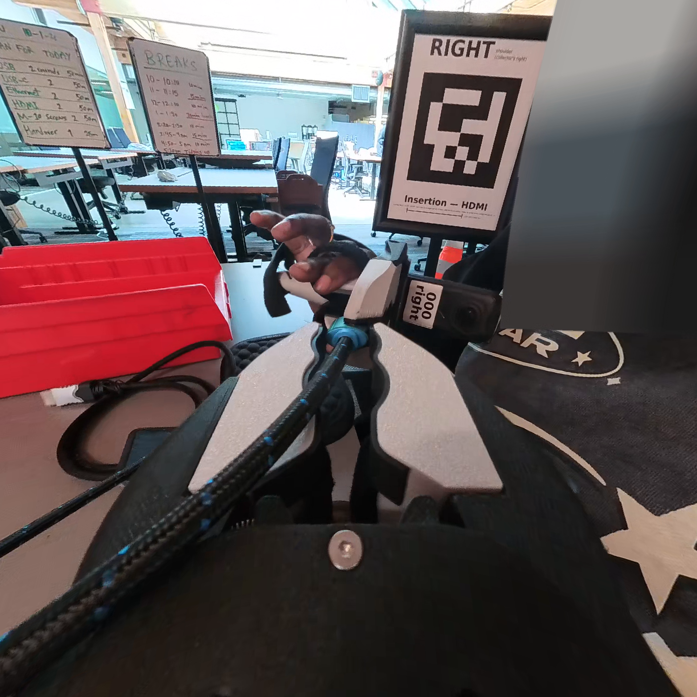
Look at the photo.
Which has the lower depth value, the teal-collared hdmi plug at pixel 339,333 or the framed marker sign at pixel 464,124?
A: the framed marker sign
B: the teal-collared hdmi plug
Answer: B
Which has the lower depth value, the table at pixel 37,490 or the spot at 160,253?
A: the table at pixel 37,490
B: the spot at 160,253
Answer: A
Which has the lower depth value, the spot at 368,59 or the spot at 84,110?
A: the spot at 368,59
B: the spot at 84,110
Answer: B
